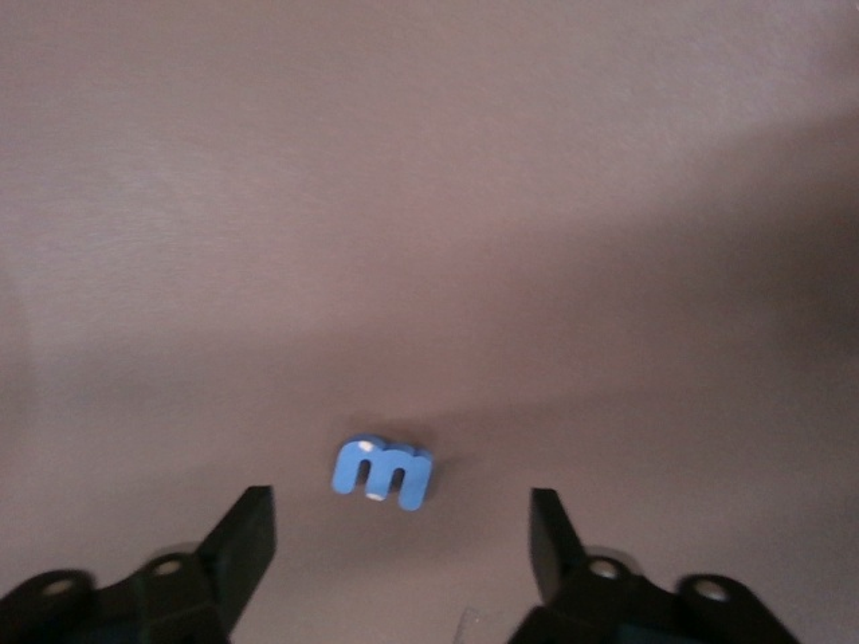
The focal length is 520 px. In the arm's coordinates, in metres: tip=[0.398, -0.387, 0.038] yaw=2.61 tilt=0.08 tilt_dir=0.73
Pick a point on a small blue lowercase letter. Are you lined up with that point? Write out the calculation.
Small blue lowercase letter: pixel (384, 475)
Spot straight below the gripper: (409, 472)
Offset right in the image ≈ -0.010 m
Offset up in the image ≈ -0.001 m
Image right, in the arm's axes = (cos(yaw), sin(yaw)) = (cos(2.61), sin(2.61)) = (-0.862, 0.507)
Image up, in the arm's axes = (-sin(yaw), cos(yaw)) = (-0.507, -0.862)
Move = offset right × image right + offset up × image up = -0.010 × (-0.862, 0.507) + (-0.001) × (-0.507, -0.862) = (0.009, -0.004) m
Goal = tip + move = (0.398, -0.387) + (0.009, -0.004) = (0.407, -0.391) m
Distance to move = √(0.009² + (-0.004)²) = 0.010 m
Lined up (within 0.02 m)? 0.010 < 0.02, so yes
